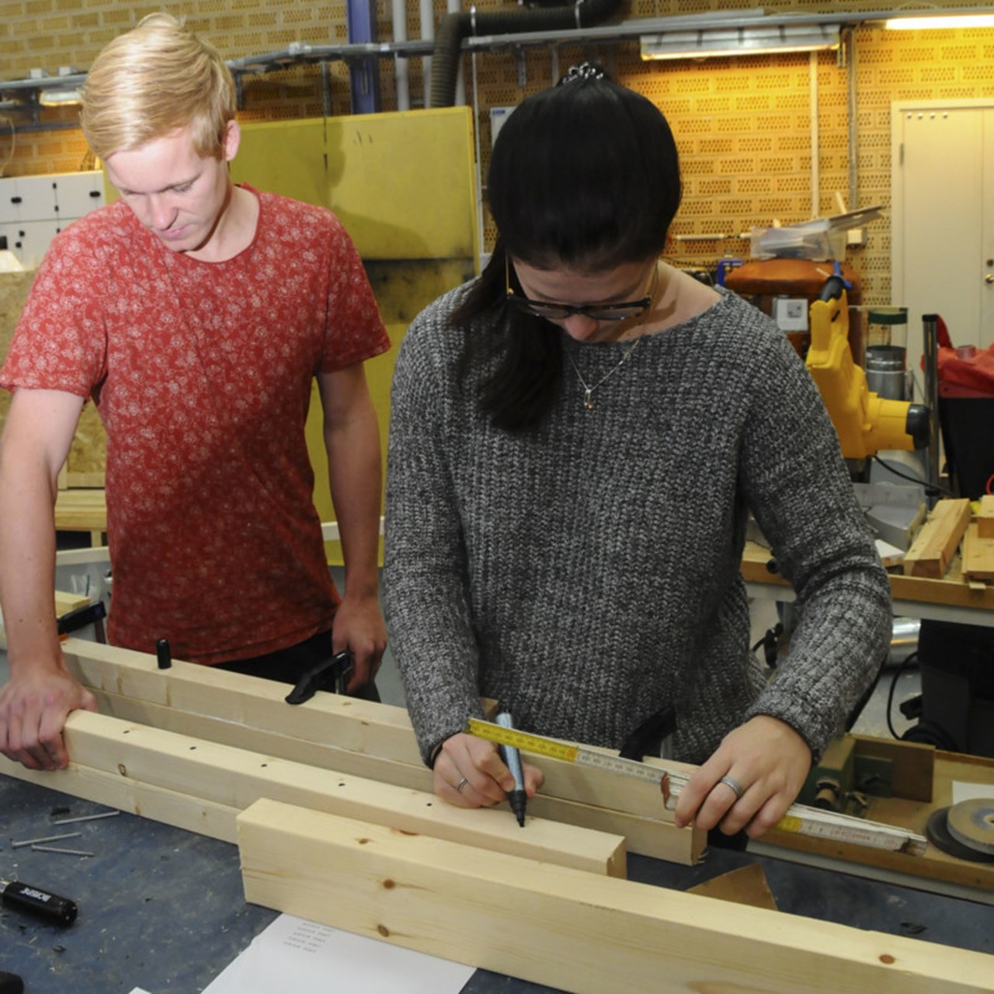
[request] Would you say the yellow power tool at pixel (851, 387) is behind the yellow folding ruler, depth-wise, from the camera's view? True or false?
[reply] True
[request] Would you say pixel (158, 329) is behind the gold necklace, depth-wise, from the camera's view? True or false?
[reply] True
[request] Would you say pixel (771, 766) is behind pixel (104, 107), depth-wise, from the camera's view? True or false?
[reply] False
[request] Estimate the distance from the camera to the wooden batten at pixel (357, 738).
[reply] The depth is 1.87 m.
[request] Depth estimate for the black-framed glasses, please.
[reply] Estimated at 1.69 m.
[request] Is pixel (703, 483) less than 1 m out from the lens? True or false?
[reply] False
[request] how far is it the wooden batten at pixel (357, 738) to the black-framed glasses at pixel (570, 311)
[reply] Roughly 0.55 m.
